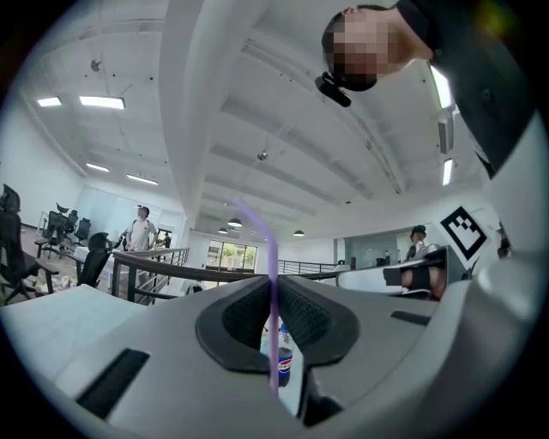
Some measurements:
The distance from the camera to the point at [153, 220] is 4.01 metres.
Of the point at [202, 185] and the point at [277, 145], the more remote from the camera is the point at [202, 185].
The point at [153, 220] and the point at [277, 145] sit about 5.29 metres from each other.
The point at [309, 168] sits 3.89 metres from the camera.
